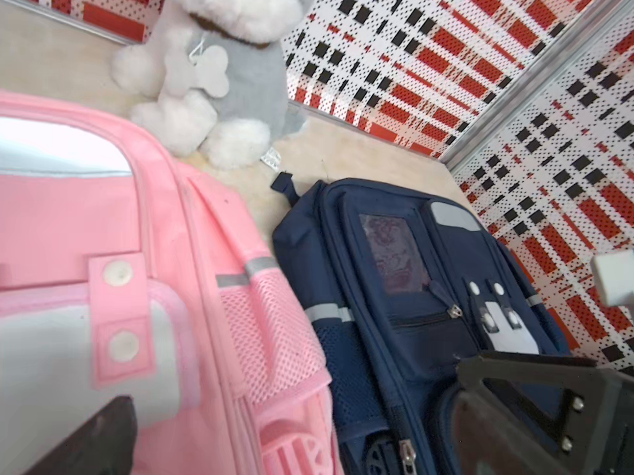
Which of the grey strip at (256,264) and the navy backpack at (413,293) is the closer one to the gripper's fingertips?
grey strip
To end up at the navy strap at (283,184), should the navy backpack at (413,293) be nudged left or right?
left
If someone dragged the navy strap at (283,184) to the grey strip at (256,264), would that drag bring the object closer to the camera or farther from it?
closer
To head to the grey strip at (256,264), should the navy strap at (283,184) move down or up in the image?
down
